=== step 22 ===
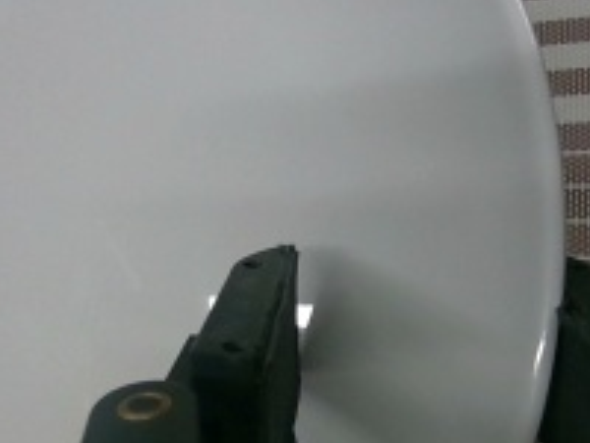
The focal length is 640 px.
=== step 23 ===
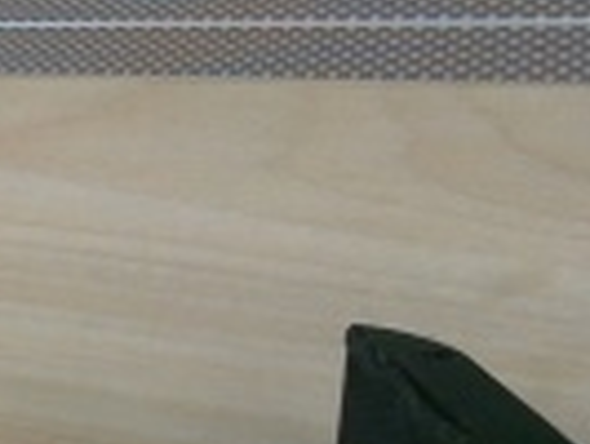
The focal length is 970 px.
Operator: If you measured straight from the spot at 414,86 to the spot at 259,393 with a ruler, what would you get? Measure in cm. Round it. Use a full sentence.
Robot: The vector from the spot at 414,86 to the spot at 259,393 has a length of 6 centimetres.
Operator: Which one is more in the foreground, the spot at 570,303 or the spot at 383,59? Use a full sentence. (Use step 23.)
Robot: Looking at the spot at 570,303 and the spot at 383,59, the camera sits closer to the spot at 570,303.
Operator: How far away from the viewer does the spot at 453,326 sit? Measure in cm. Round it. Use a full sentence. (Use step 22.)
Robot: The spot at 453,326 lies at roughly 9 centimetres from the camera.
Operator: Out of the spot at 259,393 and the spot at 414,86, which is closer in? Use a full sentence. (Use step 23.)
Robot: Comparing the spot at 259,393 with the spot at 414,86, the nearer to the camera is the spot at 259,393.
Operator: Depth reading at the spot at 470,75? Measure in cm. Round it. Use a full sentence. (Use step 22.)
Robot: Relative to the camera, the spot at 470,75 sits at a depth of 9 centimetres.
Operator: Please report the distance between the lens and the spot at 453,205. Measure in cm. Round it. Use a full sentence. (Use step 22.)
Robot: Seen from the camera, the spot at 453,205 lies at a depth of 9 centimetres.
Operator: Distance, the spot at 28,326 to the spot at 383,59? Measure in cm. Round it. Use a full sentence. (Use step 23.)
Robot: The distance of the spot at 28,326 from the spot at 383,59 is about 8 centimetres.
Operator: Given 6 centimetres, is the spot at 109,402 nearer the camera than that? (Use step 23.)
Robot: no
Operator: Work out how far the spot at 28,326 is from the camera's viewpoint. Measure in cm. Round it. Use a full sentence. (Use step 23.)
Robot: The camera sees the spot at 28,326 at a depth of 16 centimetres.
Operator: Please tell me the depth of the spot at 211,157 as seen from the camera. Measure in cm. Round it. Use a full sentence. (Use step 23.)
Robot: The spot at 211,157 appears at a camera distance of 17 centimetres.
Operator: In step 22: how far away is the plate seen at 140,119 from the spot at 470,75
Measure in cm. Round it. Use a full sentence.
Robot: The vector from the spot at 470,75 to the plate seen at 140,119 has a length of 7 centimetres.
